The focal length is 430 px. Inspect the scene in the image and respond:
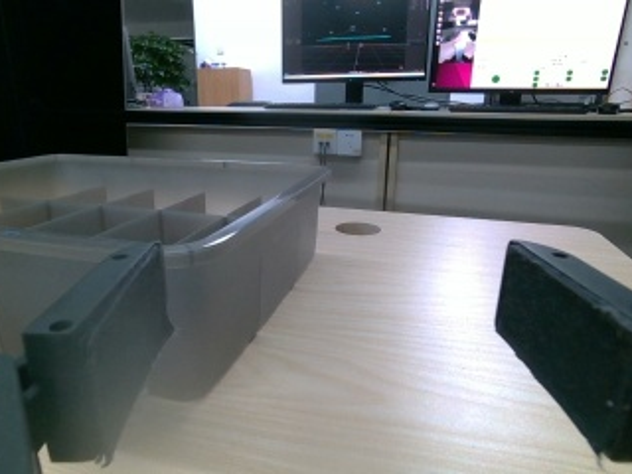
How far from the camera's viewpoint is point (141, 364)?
8.2cm

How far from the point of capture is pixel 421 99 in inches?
66.23

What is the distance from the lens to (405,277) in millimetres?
344

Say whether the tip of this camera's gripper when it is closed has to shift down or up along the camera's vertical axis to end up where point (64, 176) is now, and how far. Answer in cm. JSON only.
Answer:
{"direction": "up", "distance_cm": 7.0}

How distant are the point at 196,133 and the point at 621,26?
56.13 inches

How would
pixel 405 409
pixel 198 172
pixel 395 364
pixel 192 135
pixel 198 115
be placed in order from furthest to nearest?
pixel 192 135
pixel 198 115
pixel 198 172
pixel 395 364
pixel 405 409

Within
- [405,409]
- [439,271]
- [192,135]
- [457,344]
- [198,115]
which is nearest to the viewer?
[405,409]

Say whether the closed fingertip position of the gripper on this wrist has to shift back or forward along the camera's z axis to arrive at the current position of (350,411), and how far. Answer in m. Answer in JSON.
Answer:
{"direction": "forward", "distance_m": 0.083}

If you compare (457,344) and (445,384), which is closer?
(445,384)

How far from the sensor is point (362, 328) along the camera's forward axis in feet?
0.876

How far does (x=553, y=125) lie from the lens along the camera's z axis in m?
1.065

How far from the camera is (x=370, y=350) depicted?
0.244 m

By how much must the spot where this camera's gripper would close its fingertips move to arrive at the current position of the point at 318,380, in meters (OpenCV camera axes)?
(-0.002, 0.066, 0.105)

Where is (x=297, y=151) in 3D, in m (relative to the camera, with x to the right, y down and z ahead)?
(-0.066, -0.295, 1.472)

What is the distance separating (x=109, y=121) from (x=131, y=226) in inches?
39.32

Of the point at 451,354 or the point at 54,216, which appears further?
the point at 54,216

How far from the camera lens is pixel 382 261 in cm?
37.7

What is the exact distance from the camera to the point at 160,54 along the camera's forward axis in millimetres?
2182

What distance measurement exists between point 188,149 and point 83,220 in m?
1.308

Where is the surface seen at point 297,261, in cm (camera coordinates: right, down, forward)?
(-1.4, 1.8, 32.2)

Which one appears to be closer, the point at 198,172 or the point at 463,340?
the point at 463,340

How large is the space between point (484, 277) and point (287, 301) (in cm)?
16.2

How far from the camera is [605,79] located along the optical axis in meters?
1.432

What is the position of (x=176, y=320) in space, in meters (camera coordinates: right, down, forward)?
(-0.060, 0.036, 0.181)

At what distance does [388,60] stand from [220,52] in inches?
49.72

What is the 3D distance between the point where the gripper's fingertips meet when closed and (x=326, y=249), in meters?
0.291

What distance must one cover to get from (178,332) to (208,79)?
2286 millimetres
